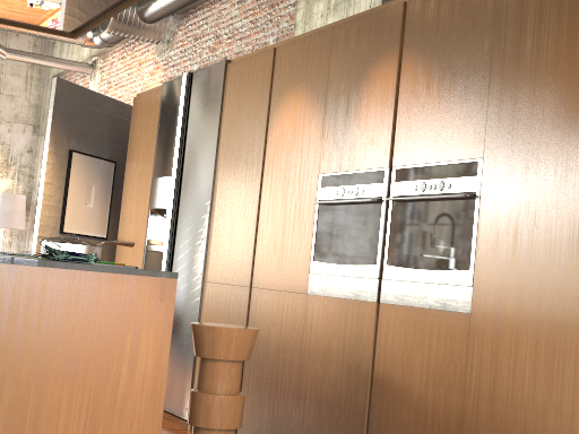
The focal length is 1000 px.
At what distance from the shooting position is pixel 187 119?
894 centimetres

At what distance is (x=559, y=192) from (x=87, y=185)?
7399mm

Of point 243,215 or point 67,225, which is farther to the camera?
point 67,225

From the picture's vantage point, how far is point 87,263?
437 cm

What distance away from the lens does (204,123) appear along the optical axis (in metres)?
8.57

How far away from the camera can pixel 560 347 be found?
4426mm

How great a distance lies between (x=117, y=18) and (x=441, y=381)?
26.7ft

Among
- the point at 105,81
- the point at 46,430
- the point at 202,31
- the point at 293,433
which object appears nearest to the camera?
the point at 46,430

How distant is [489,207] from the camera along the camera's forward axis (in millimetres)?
4994

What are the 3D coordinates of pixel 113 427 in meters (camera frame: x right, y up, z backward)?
(-0.70, -0.84, -4.06)

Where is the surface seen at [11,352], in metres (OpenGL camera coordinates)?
(-1.05, -0.51, -3.89)

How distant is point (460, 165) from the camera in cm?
525

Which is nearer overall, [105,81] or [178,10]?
[178,10]

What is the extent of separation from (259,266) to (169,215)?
6.36 feet

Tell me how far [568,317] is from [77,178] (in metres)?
7.43

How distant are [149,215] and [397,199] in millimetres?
4210

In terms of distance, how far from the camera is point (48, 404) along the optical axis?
3.95 m

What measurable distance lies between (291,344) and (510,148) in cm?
243

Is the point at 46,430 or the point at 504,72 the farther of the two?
the point at 504,72

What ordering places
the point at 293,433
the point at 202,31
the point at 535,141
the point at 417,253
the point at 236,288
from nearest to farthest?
the point at 535,141
the point at 417,253
the point at 293,433
the point at 236,288
the point at 202,31

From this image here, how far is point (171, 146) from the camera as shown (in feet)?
30.3

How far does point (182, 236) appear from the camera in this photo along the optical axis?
28.5ft

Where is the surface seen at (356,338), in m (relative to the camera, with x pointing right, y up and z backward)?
(0.40, -0.72, -5.98)
